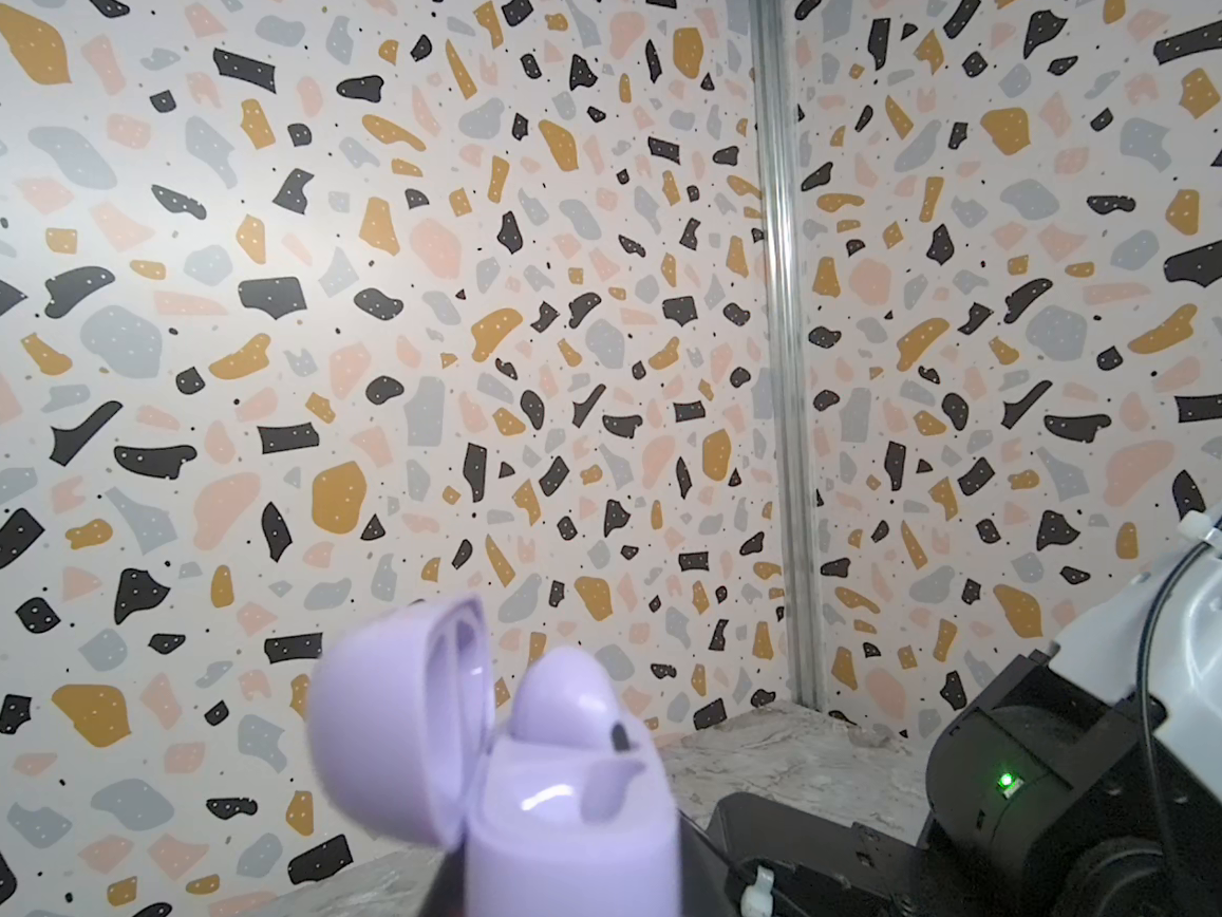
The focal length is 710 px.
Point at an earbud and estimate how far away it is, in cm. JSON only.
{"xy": [571, 689], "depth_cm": 9.2}
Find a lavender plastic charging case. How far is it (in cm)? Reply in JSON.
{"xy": [606, 910], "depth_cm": 6.6}
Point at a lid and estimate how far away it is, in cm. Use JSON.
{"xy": [402, 707], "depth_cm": 7.5}
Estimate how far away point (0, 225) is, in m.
0.542
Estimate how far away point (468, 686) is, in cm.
8.8
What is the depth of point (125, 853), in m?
0.594
